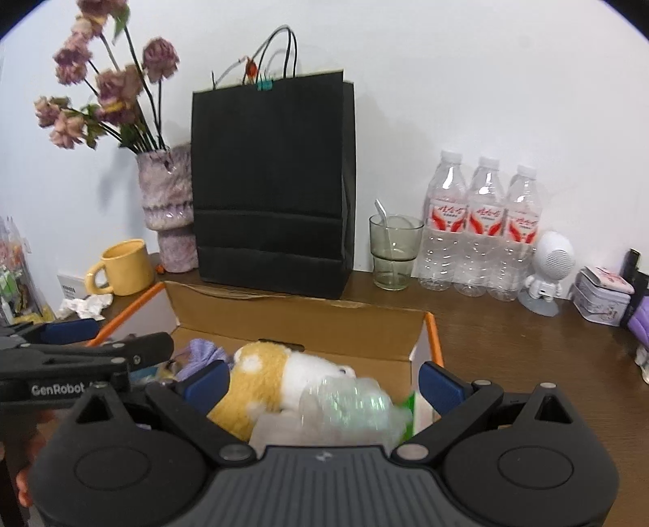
**What depth does the camera see the surface at (492, 213) at?**
It's roughly 15.5 inches from the lens.

**Depth reading at the white figurine @ (548, 272)?**
It's about 15.5 inches away.

**Is the surface at (166, 186) more distant from the camera than 30 inches?**
Nope

**Determine the distance from the white figurine @ (548, 272) to the yellow-and-white plush @ (264, 377).**
~17.8 inches

**Depth of the surface at (82, 214) minus depth of the surface at (375, 35)?**
Roughly 14.0 inches farther from the camera.

**What's the range from the camera to the surface at (373, 232)?**
Its depth is about 17.9 inches.

**Give me the depth of the yellow-and-white plush @ (264, 377).**
9.6 inches.

**For this image, determine the depth of the surface at (460, 69).**
Looks like 13.4 inches.

